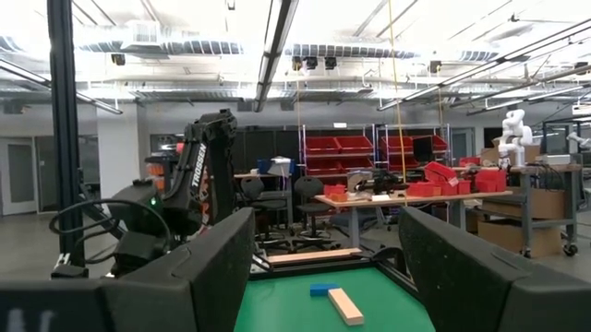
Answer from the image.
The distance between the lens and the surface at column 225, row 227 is 8.5 cm.
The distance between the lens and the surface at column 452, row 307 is 7.4 cm.
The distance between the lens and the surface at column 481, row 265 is 6.3 cm.
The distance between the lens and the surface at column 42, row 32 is 340.9 cm.
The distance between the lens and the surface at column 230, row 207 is 71.5 cm.
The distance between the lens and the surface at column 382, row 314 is 54.5 cm.
